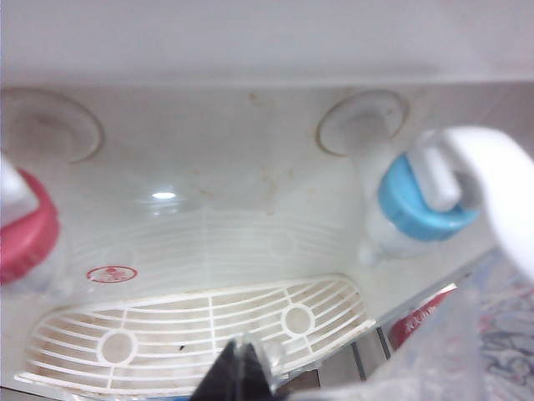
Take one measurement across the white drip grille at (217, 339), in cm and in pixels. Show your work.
Physical size ≈ 23.5 cm
Edge pixels: (26, 364), (373, 320)
Size in the image = √((373 - 26)² + (364 - 320)²) = 350 px
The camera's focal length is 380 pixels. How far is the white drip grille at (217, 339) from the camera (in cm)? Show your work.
Distance = focal length · physical size / size in the image = 380 · 23.5 / 350 = 25.5 cm
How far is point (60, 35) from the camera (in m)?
0.094
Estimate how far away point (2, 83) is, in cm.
10.1
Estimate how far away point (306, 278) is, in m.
0.288
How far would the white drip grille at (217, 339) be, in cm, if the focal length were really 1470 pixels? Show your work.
Distance = focal length · physical size / size in the image = 1470 · 23.5 / 350 = 98.7 cm
